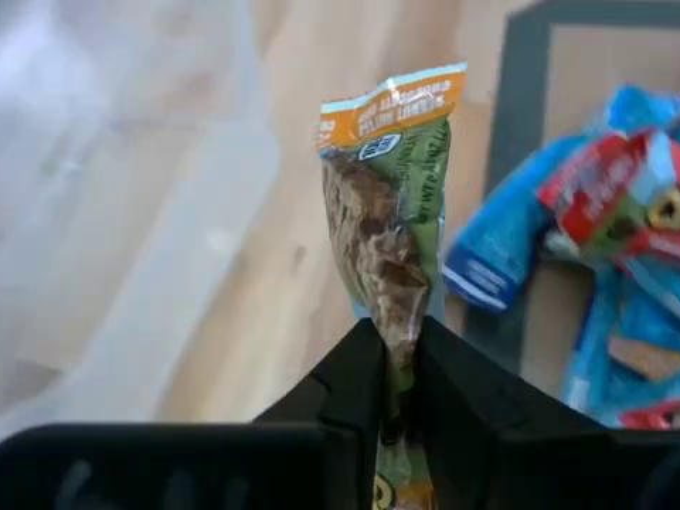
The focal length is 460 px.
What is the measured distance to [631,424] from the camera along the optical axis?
4.72 inches

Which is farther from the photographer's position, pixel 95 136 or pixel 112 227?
pixel 95 136

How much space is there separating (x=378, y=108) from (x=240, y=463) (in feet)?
0.29

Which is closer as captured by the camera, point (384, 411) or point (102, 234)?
point (384, 411)

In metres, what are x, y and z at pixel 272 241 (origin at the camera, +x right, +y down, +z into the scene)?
(-0.031, -0.006, 0.218)

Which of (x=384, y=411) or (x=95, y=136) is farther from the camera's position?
(x=95, y=136)

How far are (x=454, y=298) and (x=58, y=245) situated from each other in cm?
19.8

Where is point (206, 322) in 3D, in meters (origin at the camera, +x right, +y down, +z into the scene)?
(-0.059, 0.030, 0.203)

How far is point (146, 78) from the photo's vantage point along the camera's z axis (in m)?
0.29

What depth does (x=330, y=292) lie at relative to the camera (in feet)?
0.66

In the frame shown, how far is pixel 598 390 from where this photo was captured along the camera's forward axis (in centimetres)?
14.2

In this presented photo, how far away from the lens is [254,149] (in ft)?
0.81

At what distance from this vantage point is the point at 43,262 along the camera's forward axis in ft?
0.77

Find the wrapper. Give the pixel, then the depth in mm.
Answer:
(394, 335), 92 mm

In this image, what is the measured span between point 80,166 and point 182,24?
12.3cm

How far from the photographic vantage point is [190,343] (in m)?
0.20

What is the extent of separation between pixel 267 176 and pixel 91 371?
12.1 cm

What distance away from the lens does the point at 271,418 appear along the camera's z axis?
0.06m
